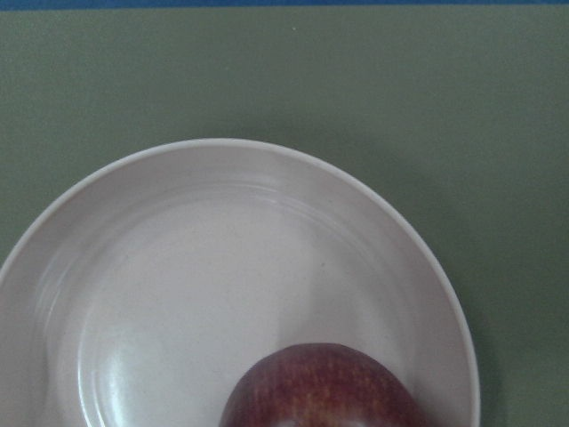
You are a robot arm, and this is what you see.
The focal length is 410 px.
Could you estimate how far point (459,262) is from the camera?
18.5 cm.
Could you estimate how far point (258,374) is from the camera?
15.3 cm.
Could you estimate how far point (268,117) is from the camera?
19.3 cm.
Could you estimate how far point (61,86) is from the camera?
20.1 cm.
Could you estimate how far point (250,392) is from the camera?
14.7 cm.
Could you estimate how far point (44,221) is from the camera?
16.9 cm.
